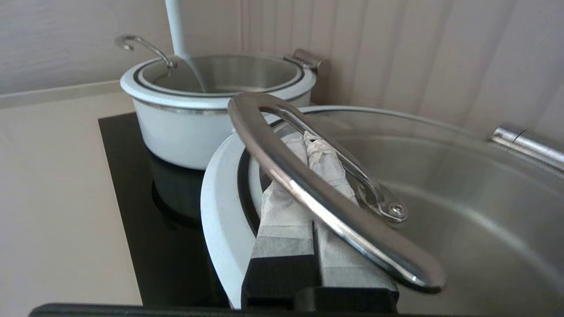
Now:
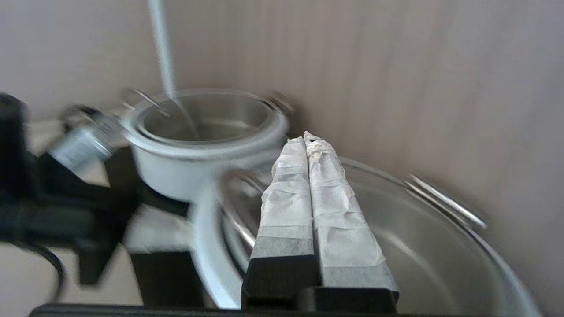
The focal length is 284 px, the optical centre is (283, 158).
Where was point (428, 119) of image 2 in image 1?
[518, 51]
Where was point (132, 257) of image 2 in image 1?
[126, 230]
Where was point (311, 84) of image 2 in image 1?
[344, 35]
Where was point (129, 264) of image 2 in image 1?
[121, 238]
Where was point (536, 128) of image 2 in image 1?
out of view
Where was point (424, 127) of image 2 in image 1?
[509, 63]
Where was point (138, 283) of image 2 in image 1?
[130, 261]
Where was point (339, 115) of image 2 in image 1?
[380, 68]
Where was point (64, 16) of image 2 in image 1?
out of view
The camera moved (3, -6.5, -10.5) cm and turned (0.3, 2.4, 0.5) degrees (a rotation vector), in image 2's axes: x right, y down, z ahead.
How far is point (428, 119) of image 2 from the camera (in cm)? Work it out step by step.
In image 1: (518, 51)
Lens distortion: small
Without the rotation = (518, 51) rotated by (-0.3, -2.4, -0.5) degrees = (497, 54)
Parallax in x = 497 - 428 = 69 px
Pixels from centre = 497 - 283 = 214 px
Depth = (focal length * move right - pixels from centre * move ahead) / parallax = (284 * 3 - 214 * (-10.5)) / 69 = (852 - (-2247)) / 69 = 3099 / 69 = 44.9 cm
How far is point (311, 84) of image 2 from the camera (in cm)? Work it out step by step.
In image 1: (344, 35)
Lens distortion: small
Without the rotation = (344, 35) rotated by (-0.3, -2.4, -0.5) degrees = (330, 37)
Parallax in y = 37 - 84 = -47 px
Pixels from centre = 37 - 158 = -121 px
Depth = (focal length * move down - pixels from centre * move ahead) / parallax = (284 * (-6.5) - (-121) * (-10.5)) / (-47) = (-1846 - 1270.5) / (-47) = -3116.5 / (-47) = 66.3 cm
